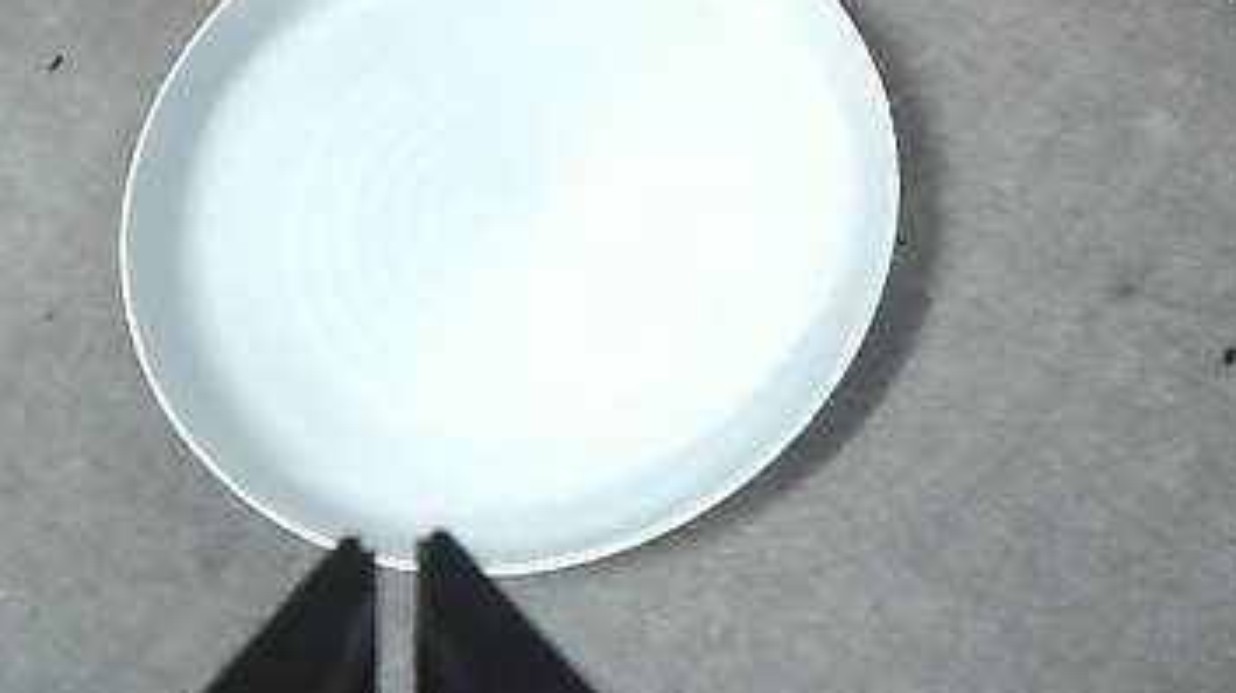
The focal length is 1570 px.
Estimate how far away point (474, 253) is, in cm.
38.4
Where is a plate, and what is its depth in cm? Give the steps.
Pixel: (512, 211)
Endpoints: (124, 218), (894, 218)
Apparent size = 894 - 124 = 770 px
Physical size ≈ 18.4 cm
Distance from the camera = focal length * physical size / apparent size = 1570 * 18.4 / 770 = 37.5 cm
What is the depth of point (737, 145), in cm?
37.9
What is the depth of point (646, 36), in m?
0.398
